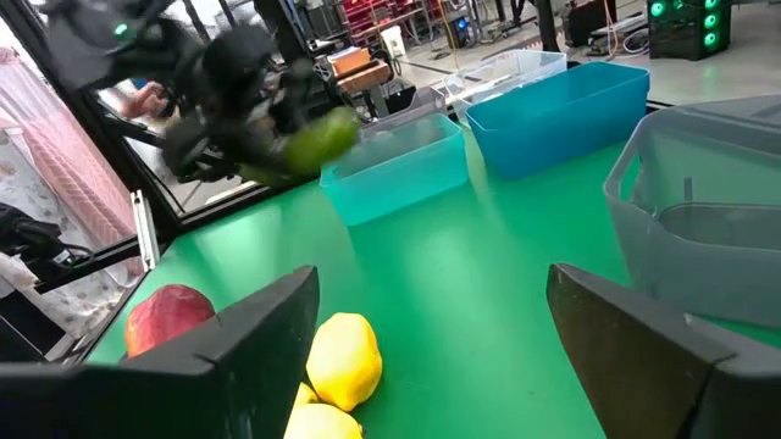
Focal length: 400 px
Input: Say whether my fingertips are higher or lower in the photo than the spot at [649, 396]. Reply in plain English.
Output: In the photo, the fingertips appear higher than the spot at [649, 396].
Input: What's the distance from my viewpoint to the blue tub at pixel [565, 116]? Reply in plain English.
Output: In camera coordinates, the blue tub at pixel [565, 116] has a depth of 46.4 centimetres.
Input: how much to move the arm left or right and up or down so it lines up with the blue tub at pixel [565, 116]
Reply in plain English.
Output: Aligning the claw with the blue tub at pixel [565, 116] in the end effector's frame takes 19.2 centimetres right and 0.7 centimetres up.
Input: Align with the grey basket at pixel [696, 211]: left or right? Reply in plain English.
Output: Horizontally, the grey basket at pixel [696, 211] is offset from the gripper to the right.
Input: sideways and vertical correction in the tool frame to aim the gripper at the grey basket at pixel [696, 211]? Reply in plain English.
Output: To center the grey basket at pixel [696, 211] on the tool axis, the gripper moves 24.7 centimetres right and 5.4 centimetres down.
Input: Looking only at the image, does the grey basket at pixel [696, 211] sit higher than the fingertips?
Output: Yes.
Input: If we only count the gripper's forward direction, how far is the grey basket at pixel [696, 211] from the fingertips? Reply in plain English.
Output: Ignoring sideways offset, the grey basket at pixel [696, 211] is ahead of the fingertips along the approach axis by 22.1 centimetres.
